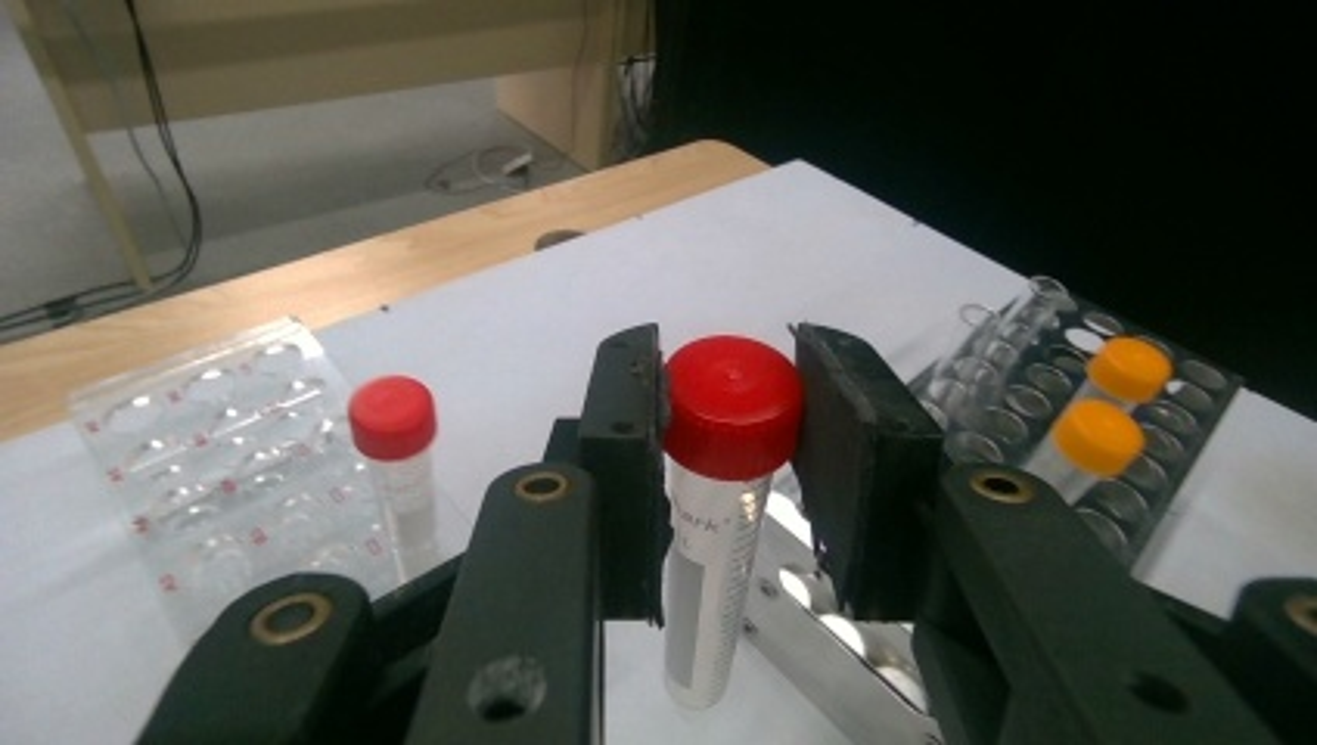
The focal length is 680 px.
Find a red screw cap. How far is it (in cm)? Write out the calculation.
Pixel: (734, 380)
Endpoints: (731, 480), (738, 337)
Span in pixels = √((738 - 731)² + (480 - 337)²) = 143 px
Actual span ≈ 2.2 cm
Depth = focal length × actual span / span in pixels = 680 × 2.2 / 143 = 10.5 cm
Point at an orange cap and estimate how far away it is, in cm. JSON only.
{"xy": [1094, 429], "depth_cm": 19.0}
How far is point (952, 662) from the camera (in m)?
0.072
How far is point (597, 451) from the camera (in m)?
0.076
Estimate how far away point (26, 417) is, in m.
0.329
